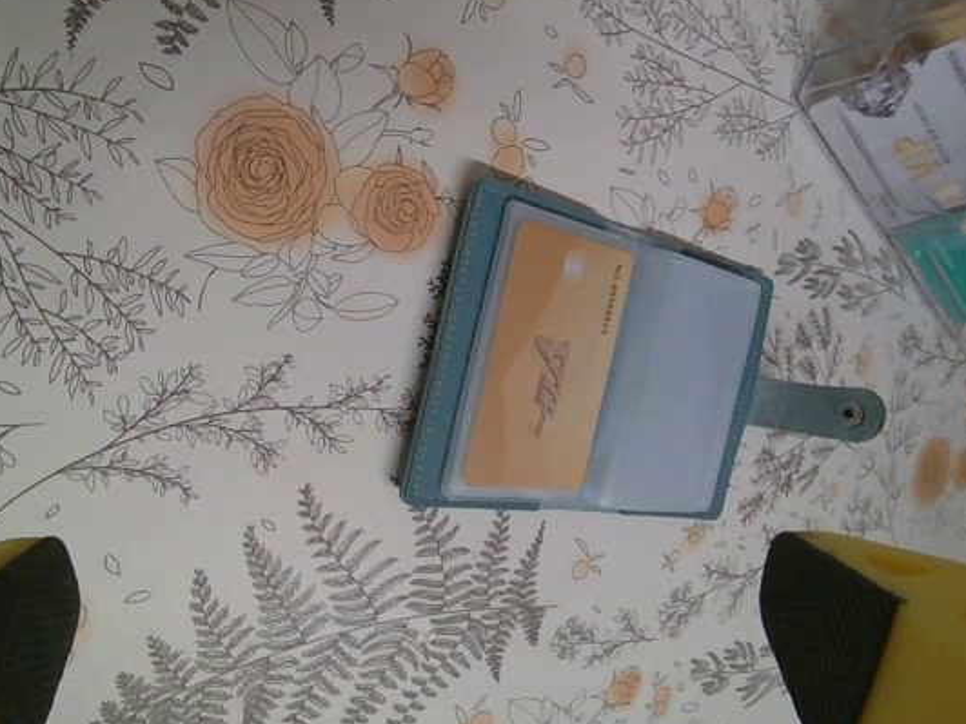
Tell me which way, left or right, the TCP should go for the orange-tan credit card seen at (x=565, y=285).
right

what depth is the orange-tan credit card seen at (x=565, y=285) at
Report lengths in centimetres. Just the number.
23.2

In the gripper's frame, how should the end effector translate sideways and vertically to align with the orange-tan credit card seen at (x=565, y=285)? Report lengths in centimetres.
right 5.1 / down 2.2

